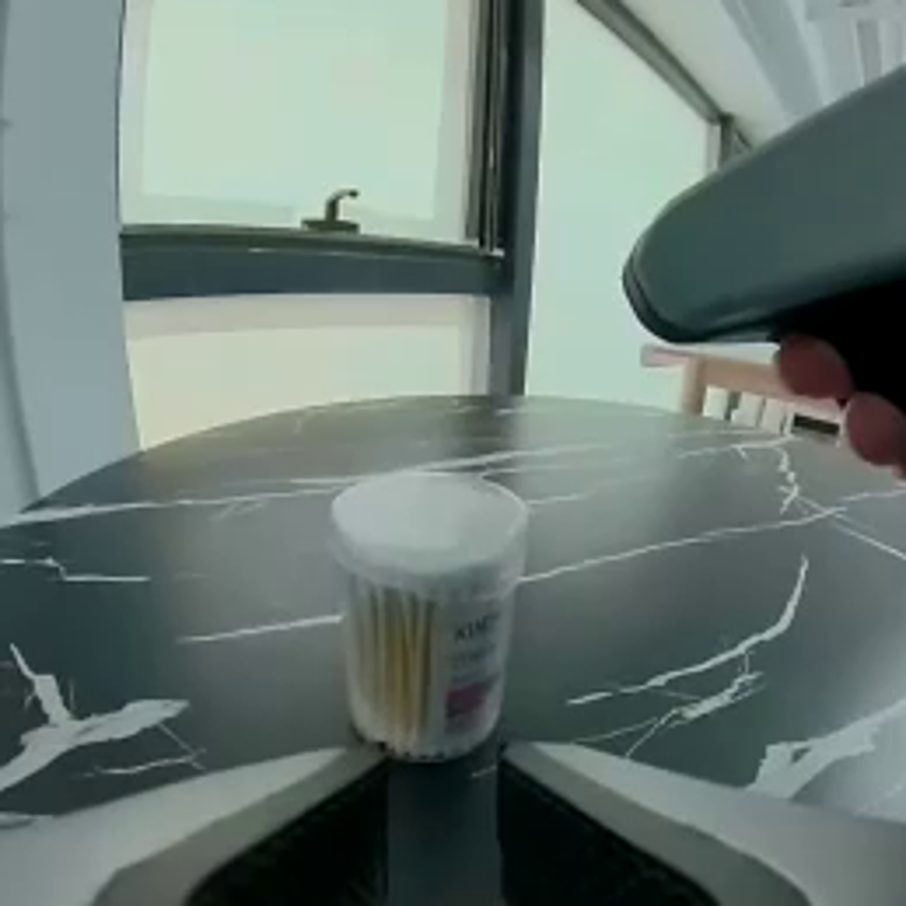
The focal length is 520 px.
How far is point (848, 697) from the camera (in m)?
0.171
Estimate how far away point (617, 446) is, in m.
0.478
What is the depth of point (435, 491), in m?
0.160
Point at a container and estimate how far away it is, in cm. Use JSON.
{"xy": [428, 617], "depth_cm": 13.3}
